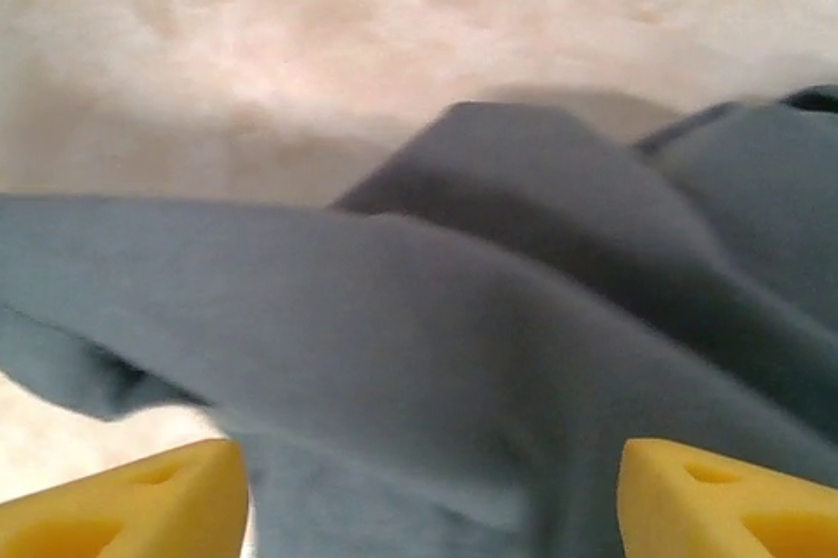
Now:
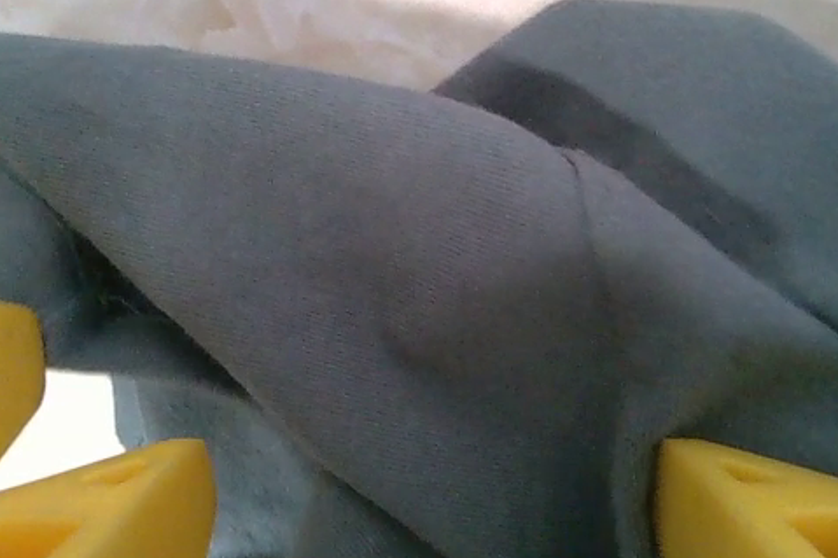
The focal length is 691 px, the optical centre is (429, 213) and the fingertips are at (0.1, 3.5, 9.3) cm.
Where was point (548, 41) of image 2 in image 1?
[451, 141]
